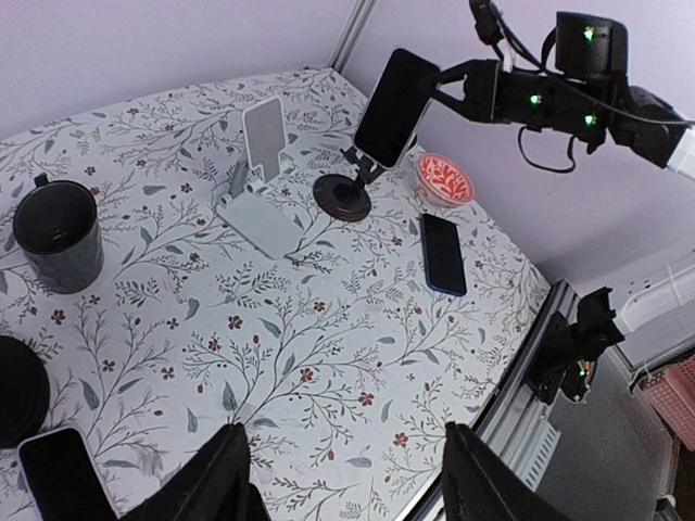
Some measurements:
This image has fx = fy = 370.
- Which image direction, left or right, takes a centred tool away from the dark phone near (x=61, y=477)?
= right
- Which border of the frame, left or right, lies nearest the dark phone?
= left
- For the dark phone and the dark mug to be equally far from the camera by moving only the dark phone, should the dark phone go away from the camera or toward the camera?
= away from the camera
- If the dark mug were picked up and set down right beside the dark phone, would it have moved mostly toward the camera or away from the camera?
= toward the camera
- Measuring the gap starting at the gripper and ending at the dark mug, which direction would the ruler point, from the camera's view, right or left?
= left
